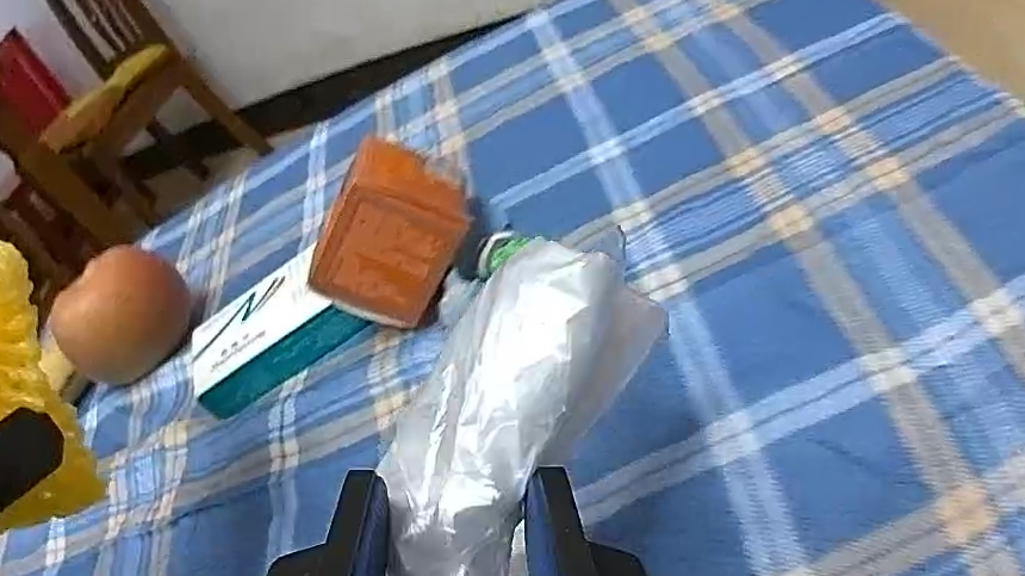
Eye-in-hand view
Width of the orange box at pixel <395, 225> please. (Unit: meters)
0.045
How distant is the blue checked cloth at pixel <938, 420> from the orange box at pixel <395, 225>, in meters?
0.180
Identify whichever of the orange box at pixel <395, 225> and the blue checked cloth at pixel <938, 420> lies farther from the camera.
orange box
